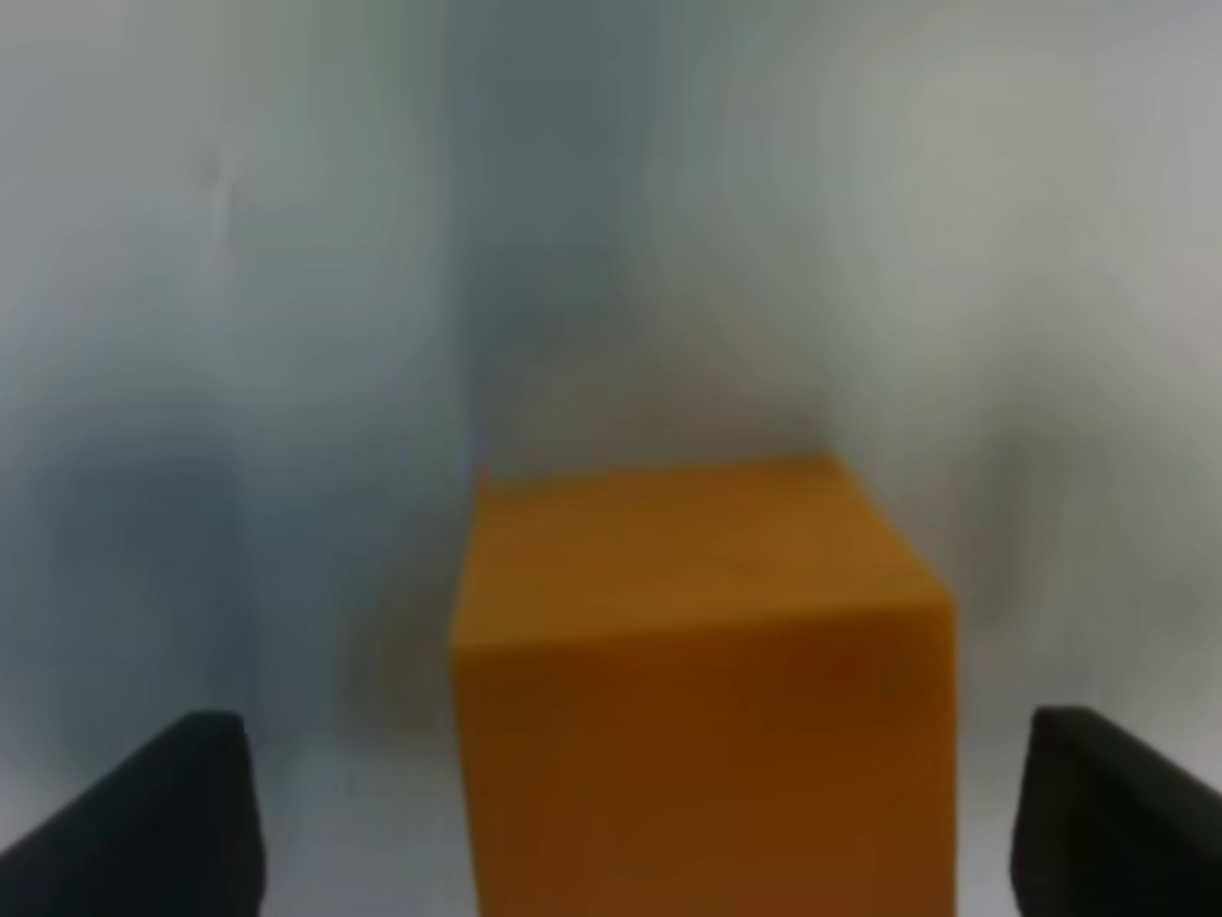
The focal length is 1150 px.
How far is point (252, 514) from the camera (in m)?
0.129
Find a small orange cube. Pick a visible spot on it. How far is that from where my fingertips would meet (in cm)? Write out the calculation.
Where the fingertips would meet: pixel (653, 748), depth ≈ 12.4 cm
Small orange cube: pixel (699, 669), depth ≈ 9.3 cm
Forward = object depth - fingertip depth = 9.3 - 12.4 = -3.1 cm
Right of the fingertips ≈ 0.3 cm
Down from the fingertips ≈ -1.4 cm
Total distance = √(forward² + right² + down²) = √((-3.1)² + 0.3² + (-1.4)²) = 3.4 cm
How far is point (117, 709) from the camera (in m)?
0.134
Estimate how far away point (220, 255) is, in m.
0.122
